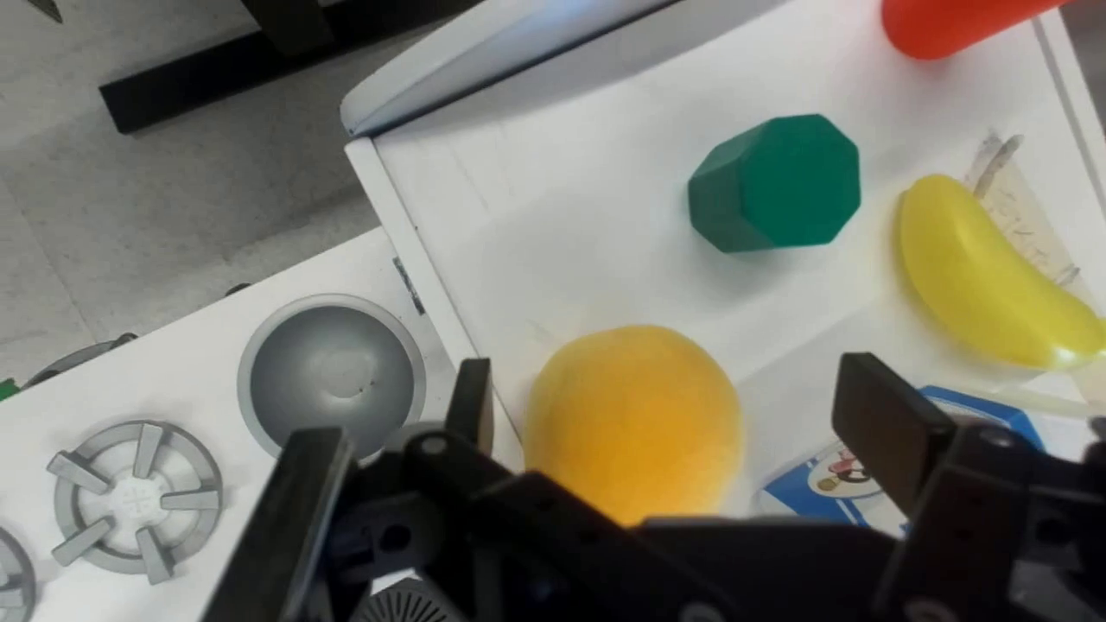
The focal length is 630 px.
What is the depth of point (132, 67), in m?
0.94
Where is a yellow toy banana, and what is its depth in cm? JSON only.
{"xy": [989, 276], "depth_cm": 21.2}
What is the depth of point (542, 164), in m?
0.21
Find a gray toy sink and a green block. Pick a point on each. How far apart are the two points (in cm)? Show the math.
Gray toy sink: pixel (332, 367), depth ≈ 61.6 cm
Green block: pixel (800, 183), depth ≈ 18.4 cm
Offset across the image ≈ 30.0 cm
Depth offset = 61.6 − 18.4 = 43.2 cm
Straight-line distance = √(offset across the image² + depth offset²) = √(30.0² + 43.2²) = 52.6 cm
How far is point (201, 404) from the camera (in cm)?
55.1
